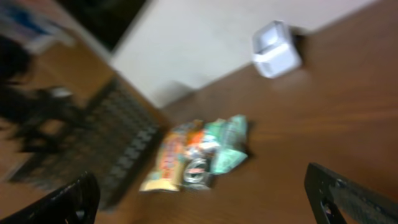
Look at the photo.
Looking at this photo, what's the depth of the white barcode scanner at (275, 50)? Roughly 0.451 m
Ignore everything else; how wide is the white barcode scanner at (275, 50)? Roughly 0.095 m
